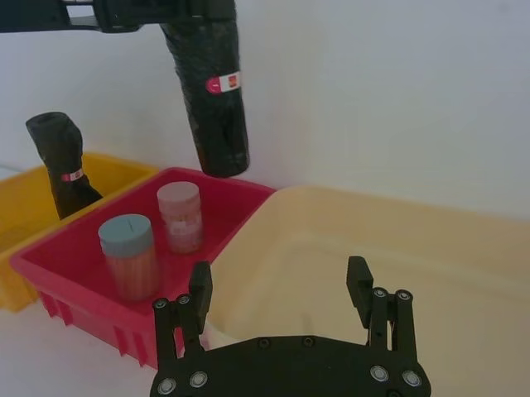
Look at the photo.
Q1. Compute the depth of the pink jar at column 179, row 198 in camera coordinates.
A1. 377 millimeters.

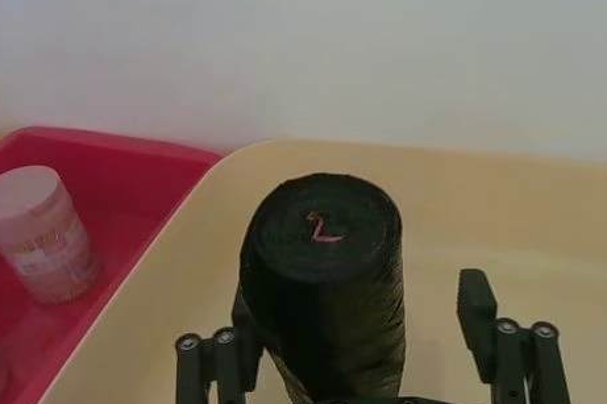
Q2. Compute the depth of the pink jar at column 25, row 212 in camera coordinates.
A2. 290 millimeters.

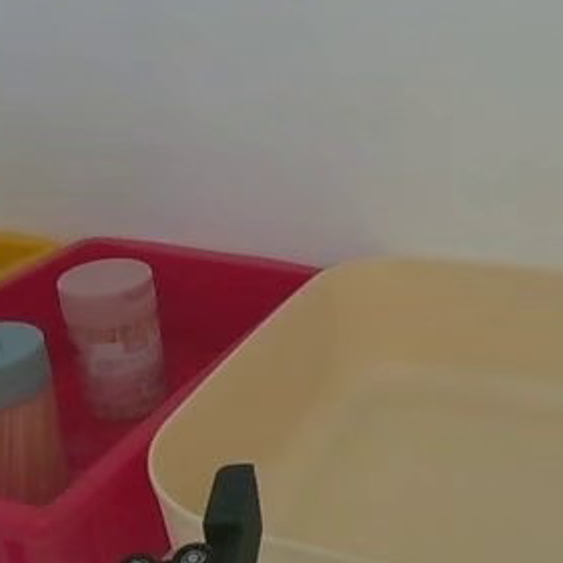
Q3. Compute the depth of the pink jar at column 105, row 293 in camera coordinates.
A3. 406 millimeters.

